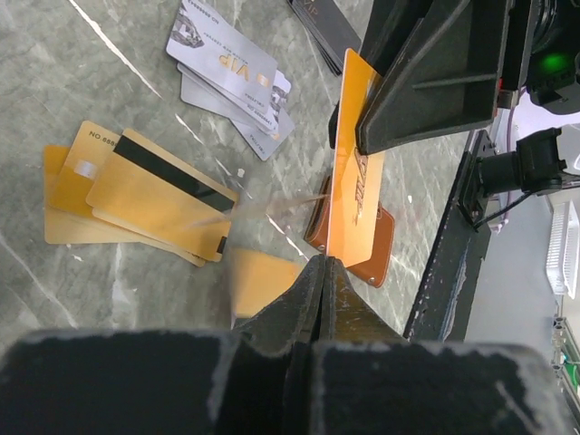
farther of the orange-gold VIP credit card at (357, 172) and the card holder at (370, 271): card holder
the gold card at (151, 195) longest visible dimension (millimeters): 87
